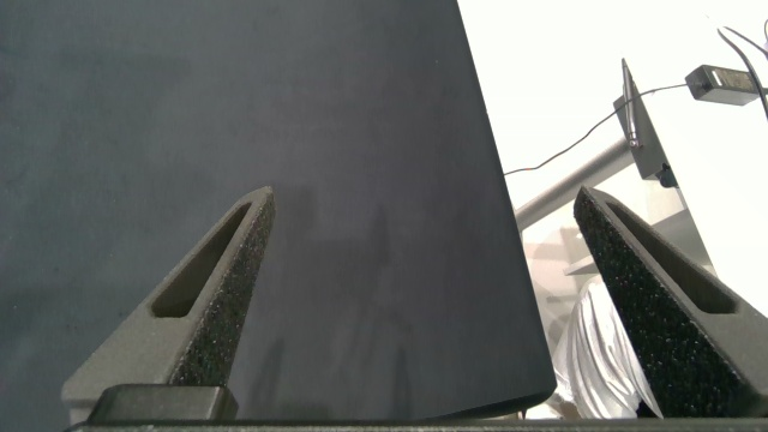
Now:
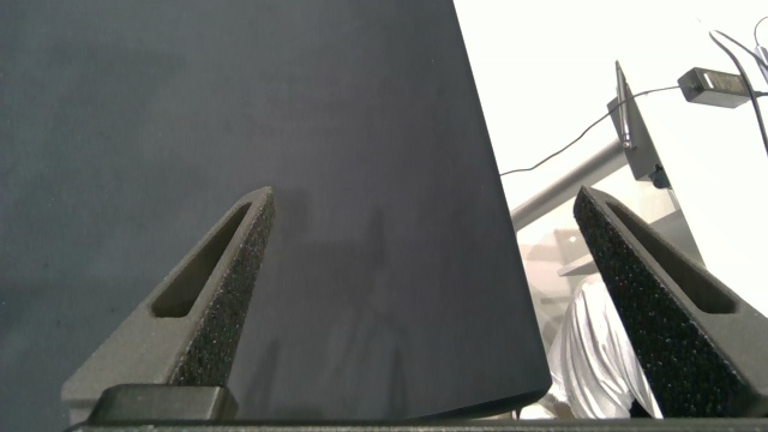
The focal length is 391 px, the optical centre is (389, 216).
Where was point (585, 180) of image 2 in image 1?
[590, 179]
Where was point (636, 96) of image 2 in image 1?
[643, 94]
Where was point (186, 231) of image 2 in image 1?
[192, 234]
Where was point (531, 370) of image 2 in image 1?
[536, 371]
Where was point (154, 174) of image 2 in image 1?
[160, 178]
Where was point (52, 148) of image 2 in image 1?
[60, 153]
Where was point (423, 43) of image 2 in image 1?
[426, 44]
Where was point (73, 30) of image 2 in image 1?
[80, 36]
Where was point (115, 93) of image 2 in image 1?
[122, 97]
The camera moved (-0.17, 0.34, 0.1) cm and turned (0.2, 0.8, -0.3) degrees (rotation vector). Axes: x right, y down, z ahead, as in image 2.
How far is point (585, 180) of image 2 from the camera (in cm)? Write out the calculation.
Match in image 1: (590, 179)
Lens distortion: small
Corrected for the turn = (590, 179) rotated by (-0.2, -0.8, 0.3) degrees = (583, 182)
Parallax in x = 583 - 585 = -2 px, too small to triangulate
Estimated depth ≈ 89.8 cm
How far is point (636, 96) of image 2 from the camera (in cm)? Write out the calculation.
Match in image 1: (643, 94)
Lens distortion: small
Corrected for the turn = (643, 94) rotated by (-0.2, -0.8, 0.3) degrees = (636, 98)
Parallax in y = 98 - 96 = 2 px, too small to triangulate
Estimated depth ≈ 66.8 cm
